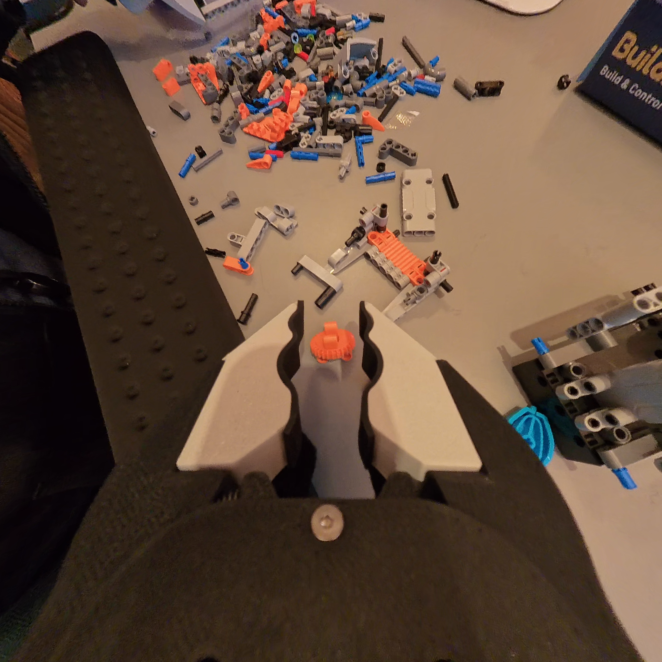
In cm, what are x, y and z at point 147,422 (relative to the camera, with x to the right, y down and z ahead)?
(-11.2, 5.6, 17.0)

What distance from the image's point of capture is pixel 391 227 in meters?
0.216

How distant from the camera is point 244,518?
50mm

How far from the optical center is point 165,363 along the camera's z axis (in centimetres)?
18.0

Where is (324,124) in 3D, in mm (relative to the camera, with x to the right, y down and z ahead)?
(-6, -183, 246)

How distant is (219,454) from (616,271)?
0.259 metres

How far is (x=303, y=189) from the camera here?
0.235 meters

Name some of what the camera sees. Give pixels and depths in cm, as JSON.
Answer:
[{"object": "small orange plastic gear", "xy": [331, 345], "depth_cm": 17.0}, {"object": "partly built grey-and-orange ribbed assembly", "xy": [397, 263], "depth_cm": 19.9}, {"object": "bright blue wheel", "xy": [532, 433], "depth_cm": 16.0}]

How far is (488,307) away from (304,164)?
0.628 feet

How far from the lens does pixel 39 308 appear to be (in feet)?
0.661

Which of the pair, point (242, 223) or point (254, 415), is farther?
point (242, 223)

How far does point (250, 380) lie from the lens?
85mm

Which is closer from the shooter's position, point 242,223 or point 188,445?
point 188,445

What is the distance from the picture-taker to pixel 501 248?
201 millimetres

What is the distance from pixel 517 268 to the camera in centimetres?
19.5

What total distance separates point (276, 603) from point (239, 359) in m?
0.064

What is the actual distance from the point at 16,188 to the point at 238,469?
1.108ft
